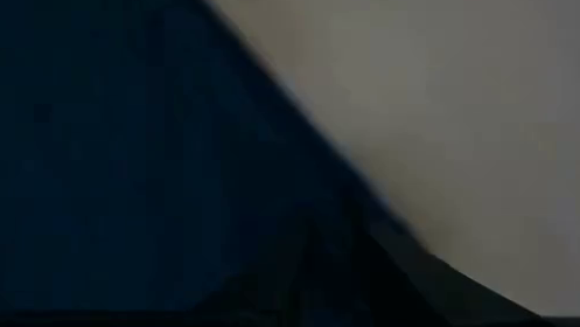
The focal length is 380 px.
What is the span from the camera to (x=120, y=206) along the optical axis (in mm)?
132

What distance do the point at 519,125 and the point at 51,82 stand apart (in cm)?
15.5

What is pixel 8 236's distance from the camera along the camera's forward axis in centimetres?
13.9

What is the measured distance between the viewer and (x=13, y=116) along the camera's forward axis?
138mm

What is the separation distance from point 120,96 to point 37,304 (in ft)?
0.265

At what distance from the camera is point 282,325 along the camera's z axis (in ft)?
0.210

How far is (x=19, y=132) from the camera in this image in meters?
0.138

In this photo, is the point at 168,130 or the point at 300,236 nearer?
the point at 300,236

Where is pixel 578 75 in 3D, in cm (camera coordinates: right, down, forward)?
(8.4, -2.6, 10.8)

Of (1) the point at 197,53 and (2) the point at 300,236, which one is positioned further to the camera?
(1) the point at 197,53

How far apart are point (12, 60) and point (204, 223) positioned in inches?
3.64

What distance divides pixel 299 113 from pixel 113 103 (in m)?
0.065

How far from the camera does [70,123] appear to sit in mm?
135

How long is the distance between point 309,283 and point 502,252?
58 millimetres

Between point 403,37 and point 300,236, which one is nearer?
point 300,236

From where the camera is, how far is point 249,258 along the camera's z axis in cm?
12.5

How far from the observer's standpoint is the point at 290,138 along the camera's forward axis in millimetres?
122

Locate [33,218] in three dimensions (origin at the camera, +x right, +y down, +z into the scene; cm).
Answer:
(-9.2, 2.0, 13.7)

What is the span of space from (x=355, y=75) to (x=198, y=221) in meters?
0.070

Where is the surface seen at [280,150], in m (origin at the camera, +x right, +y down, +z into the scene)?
(-0.003, -0.004, 0.123)

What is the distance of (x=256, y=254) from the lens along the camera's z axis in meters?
0.124
